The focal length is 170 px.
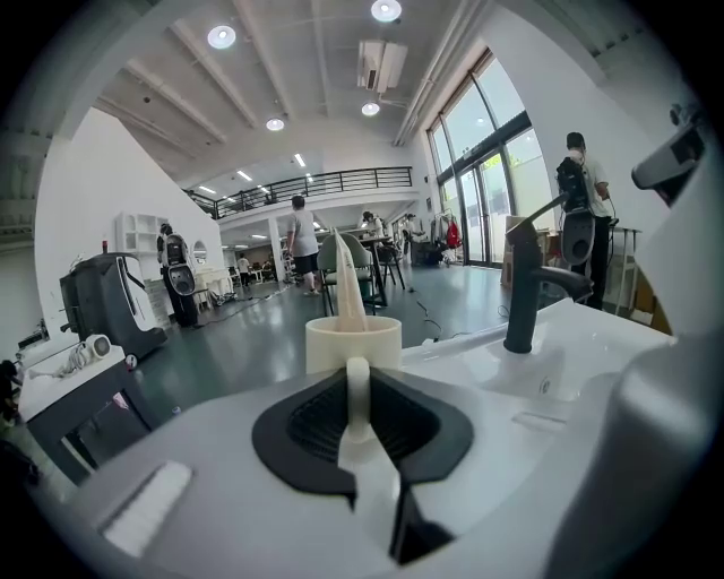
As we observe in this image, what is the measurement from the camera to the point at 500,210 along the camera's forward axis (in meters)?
2.709

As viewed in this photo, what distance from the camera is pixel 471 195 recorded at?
344.7cm

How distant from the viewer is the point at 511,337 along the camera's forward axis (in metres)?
0.188

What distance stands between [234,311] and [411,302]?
2.727 m

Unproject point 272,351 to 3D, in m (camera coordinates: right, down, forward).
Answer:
(-0.668, 0.503, 1.188)

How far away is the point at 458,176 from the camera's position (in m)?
3.646

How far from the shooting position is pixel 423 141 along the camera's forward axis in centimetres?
445.5

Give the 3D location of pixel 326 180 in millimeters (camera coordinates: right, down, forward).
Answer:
(-1221, -4016, 5794)

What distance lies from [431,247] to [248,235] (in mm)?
7486

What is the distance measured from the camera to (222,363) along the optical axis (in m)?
1.009

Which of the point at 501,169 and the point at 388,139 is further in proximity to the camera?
the point at 388,139

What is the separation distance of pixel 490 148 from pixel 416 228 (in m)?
3.682

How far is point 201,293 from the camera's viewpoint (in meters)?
2.751

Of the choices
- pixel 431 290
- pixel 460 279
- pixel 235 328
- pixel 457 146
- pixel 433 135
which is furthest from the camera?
pixel 433 135

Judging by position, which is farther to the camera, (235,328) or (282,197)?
(282,197)

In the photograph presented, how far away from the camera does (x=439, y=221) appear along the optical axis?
4166mm

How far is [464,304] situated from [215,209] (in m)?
8.331

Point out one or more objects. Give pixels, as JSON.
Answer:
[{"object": "cup", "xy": [353, 344]}]
